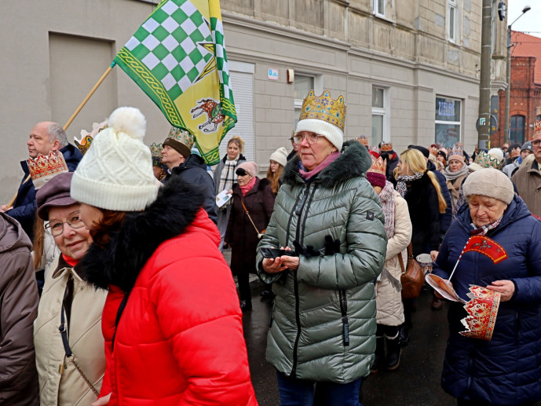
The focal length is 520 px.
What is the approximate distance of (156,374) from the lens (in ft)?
5.21

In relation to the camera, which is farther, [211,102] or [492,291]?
[211,102]

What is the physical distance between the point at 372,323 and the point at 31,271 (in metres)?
1.76

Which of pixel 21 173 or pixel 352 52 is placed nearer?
pixel 21 173

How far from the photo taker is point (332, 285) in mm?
2650

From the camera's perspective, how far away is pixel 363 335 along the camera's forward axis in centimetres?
275

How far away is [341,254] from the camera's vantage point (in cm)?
269

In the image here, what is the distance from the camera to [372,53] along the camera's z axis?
47.2 feet

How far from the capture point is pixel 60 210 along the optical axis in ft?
7.84

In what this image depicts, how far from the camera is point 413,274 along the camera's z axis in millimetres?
4997

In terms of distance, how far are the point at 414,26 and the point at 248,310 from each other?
13199 mm

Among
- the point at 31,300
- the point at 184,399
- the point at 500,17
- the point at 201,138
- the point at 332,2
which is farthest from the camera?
the point at 500,17

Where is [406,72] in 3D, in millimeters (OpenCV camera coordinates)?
(4288, -4108, 16356)

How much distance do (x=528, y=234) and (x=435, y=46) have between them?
653 inches

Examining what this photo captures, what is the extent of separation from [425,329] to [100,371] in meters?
4.38

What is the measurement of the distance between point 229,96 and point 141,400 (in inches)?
149

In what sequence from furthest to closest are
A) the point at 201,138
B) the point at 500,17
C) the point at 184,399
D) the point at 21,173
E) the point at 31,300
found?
the point at 500,17 → the point at 21,173 → the point at 201,138 → the point at 31,300 → the point at 184,399

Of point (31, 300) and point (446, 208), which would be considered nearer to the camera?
point (31, 300)

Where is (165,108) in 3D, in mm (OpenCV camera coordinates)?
(-967, -869, 4862)

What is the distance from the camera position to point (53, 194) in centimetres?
238

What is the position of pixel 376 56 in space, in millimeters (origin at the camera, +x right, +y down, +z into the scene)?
(2986, -4106, 14618)

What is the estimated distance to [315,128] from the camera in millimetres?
2976

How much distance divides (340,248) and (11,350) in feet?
5.31
